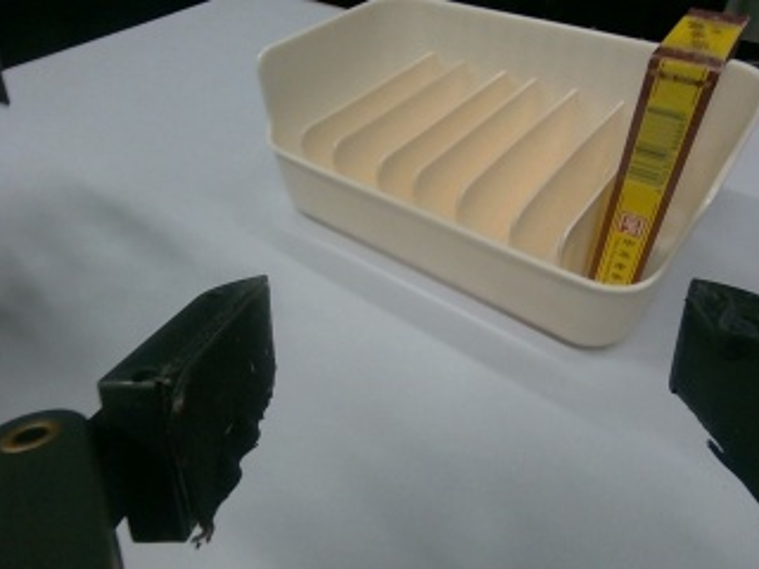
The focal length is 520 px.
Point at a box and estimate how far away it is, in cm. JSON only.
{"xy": [662, 152], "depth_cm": 19.7}
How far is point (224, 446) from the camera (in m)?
0.07
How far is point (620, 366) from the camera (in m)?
0.24
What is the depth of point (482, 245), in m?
0.23
